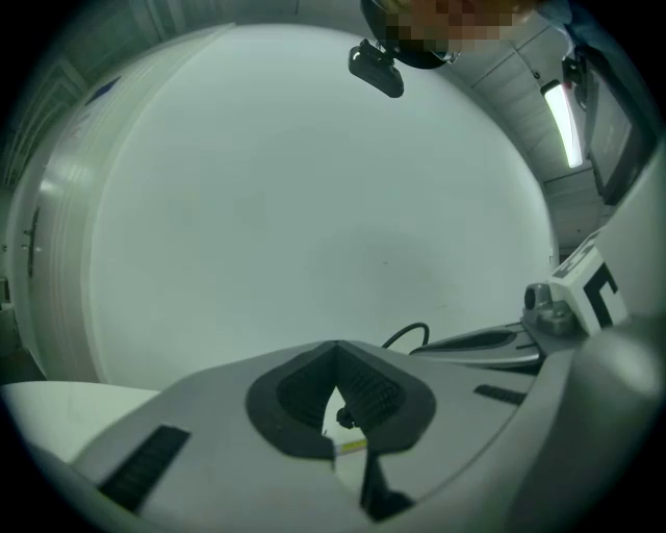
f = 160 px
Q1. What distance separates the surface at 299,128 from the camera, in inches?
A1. 9 inches

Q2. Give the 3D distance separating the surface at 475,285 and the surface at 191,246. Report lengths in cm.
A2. 56 centimetres

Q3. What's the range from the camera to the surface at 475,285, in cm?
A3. 29 centimetres

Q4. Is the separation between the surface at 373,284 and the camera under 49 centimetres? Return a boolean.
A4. true

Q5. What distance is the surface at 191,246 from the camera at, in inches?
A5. 7 inches

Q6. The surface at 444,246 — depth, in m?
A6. 0.27 metres

